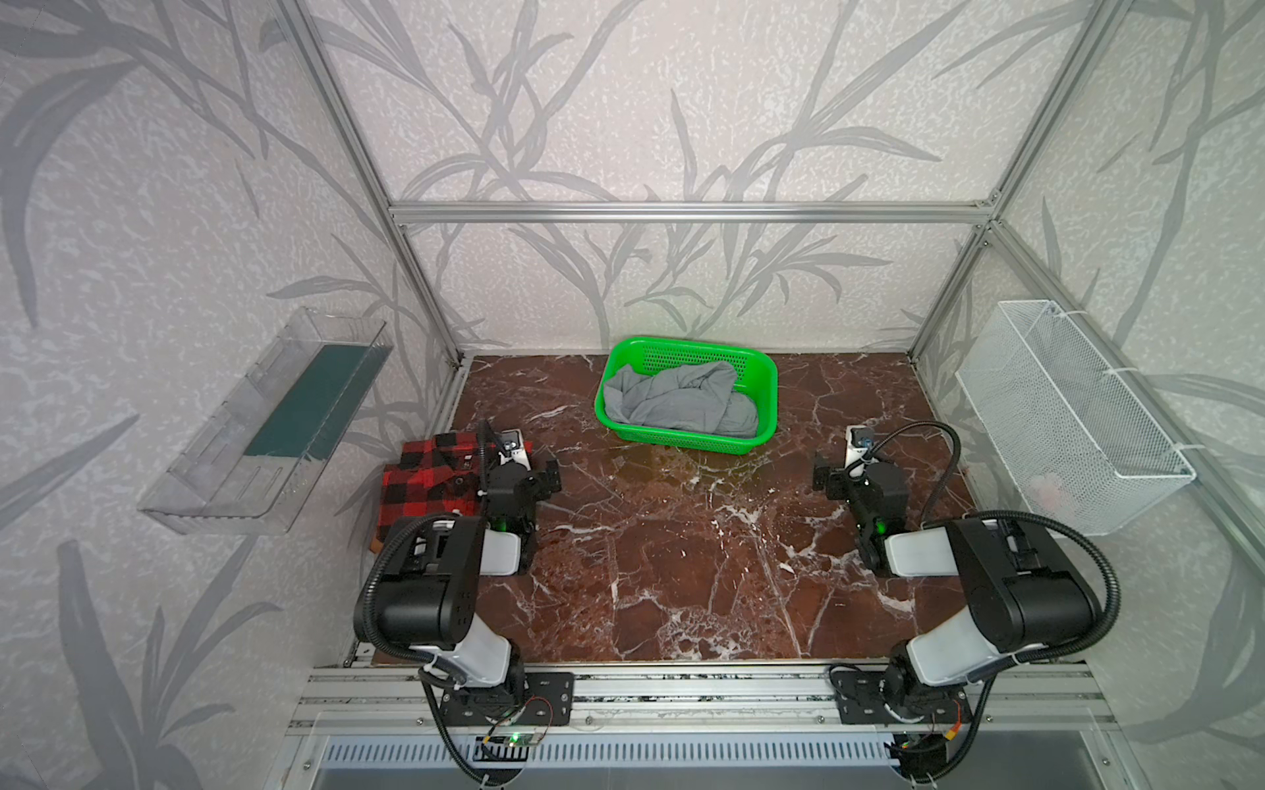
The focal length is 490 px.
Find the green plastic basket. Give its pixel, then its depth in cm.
(694, 396), 109.3 cm
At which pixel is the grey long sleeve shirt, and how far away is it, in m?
(700, 397), 1.092 m
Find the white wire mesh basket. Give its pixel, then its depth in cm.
(1058, 449), 81.7 cm
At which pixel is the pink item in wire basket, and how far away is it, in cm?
(1044, 486), 76.0 cm
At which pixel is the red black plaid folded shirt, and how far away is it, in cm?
(441, 473), 91.6 cm
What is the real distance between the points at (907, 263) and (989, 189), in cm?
20.1
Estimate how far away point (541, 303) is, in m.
1.176
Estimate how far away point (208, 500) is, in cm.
61.1
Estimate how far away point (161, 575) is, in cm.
55.3
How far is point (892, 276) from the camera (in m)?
1.131
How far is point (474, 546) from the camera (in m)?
0.502
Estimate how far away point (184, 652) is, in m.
0.582
